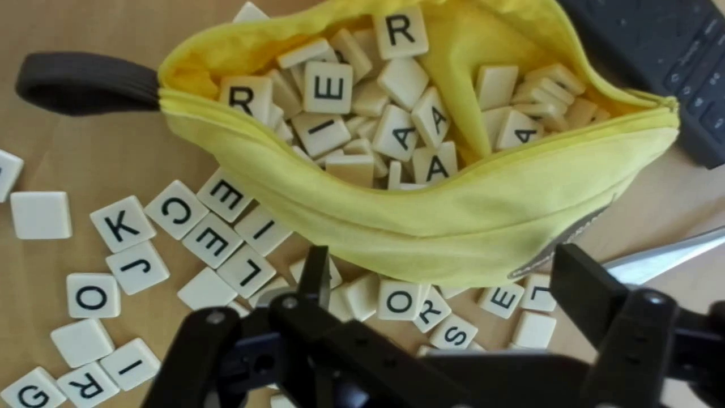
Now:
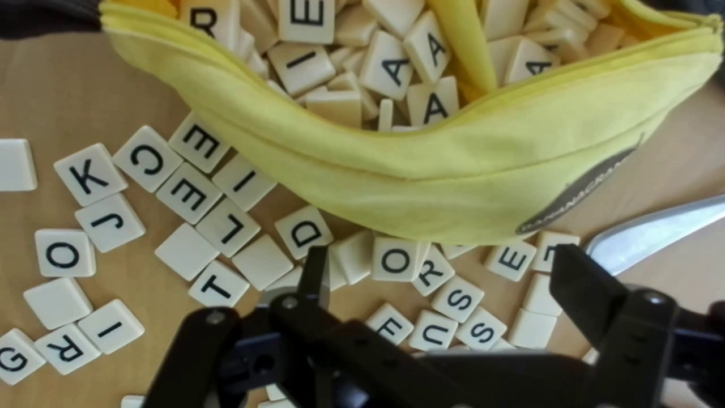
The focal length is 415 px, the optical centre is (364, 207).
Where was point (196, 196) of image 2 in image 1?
[219, 243]
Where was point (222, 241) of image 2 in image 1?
[240, 284]
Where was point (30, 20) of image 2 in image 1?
[97, 101]
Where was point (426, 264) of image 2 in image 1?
[425, 303]
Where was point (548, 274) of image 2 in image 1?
[535, 312]
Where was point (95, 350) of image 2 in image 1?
[114, 387]
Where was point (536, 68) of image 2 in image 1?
[524, 135]
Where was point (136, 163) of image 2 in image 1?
[166, 214]
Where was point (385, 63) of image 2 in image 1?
[395, 132]
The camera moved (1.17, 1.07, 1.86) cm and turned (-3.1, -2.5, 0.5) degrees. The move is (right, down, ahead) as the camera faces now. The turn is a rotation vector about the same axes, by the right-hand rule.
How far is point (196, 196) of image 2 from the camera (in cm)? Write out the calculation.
In image 1: (219, 243)
Lens distortion: small
Corrected for the turn = (219, 243) rotated by (3.1, 2.5, -0.5) degrees = (240, 221)
Parallax in x = 240 - 196 = 44 px
Pixels from centre = 240 - 364 = -124 px
Depth = (focal length * move right - pixels from centre * move ahead) / parallax = (415 * 1.17 - (-124) * 1.86) / 44 = (485.55 - (-230.64)) / 44 = 716.19 / 44 = 16.3 cm
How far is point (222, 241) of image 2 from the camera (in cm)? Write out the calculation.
In image 1: (240, 284)
Lens distortion: small
Corrected for the turn = (240, 284) rotated by (3.1, 2.5, -0.5) degrees = (261, 261)
Parallax in x = 261 - 222 = 39 px
Pixels from centre = 261 - 364 = -103 px
Depth = (focal length * move right - pixels from centre * move ahead) / parallax = (415 * 1.17 - (-103) * 1.86) / 39 = (485.55 - (-191.58)) / 39 = 677.13 / 39 = 17.4 cm
